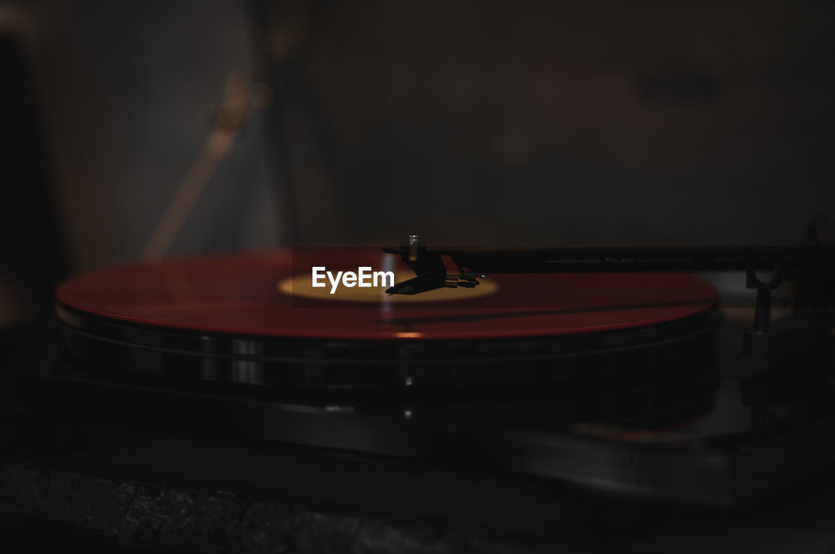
Query: How long is the vinyl record at 382,329, as best you can tell? Give it in centimetres. Answer in JSON.
Result: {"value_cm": 28.4}
